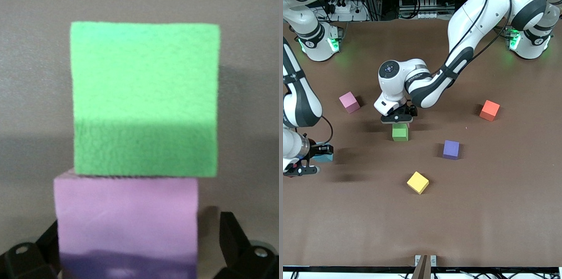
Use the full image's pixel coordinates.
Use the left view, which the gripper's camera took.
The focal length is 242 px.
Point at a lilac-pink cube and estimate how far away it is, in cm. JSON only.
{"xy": [126, 217], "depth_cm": 9.7}
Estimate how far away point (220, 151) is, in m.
0.15
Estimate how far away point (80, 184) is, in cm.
9.5
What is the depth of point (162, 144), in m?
0.09
